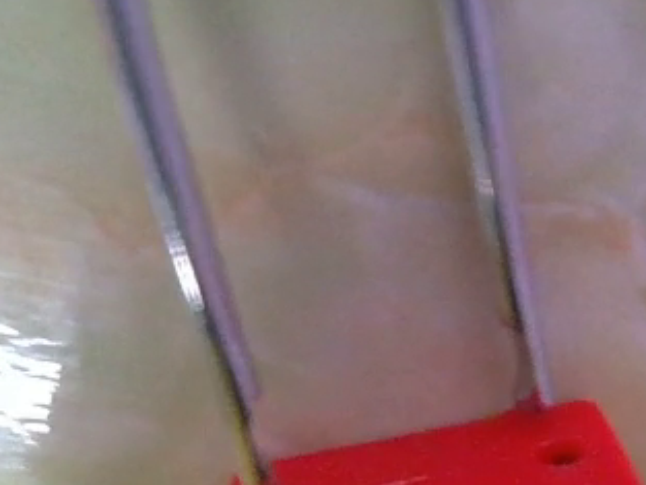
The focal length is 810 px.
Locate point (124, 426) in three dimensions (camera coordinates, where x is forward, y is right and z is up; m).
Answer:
(0.084, -0.020, -0.019)

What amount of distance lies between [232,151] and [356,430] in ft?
0.10

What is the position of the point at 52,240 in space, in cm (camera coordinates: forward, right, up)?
(7.8, -2.5, 0.0)

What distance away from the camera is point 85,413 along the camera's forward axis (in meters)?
0.08

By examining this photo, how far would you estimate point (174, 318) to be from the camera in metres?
0.08

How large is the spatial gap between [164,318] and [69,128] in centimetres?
1.9

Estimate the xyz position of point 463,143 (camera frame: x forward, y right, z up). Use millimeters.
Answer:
(73, 13, 9)

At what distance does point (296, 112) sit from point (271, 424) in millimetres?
32

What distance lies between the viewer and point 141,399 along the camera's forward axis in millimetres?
83

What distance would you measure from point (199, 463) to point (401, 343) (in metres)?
0.03

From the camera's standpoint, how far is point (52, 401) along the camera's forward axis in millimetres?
83

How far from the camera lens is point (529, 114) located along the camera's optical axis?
2.82 inches

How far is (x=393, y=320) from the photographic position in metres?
0.08

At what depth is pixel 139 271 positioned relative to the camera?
0.08 m

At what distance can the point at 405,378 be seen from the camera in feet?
0.26

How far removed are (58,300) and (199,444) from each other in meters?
0.02

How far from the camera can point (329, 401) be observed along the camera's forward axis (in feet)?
0.27

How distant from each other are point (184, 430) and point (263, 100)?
0.113ft
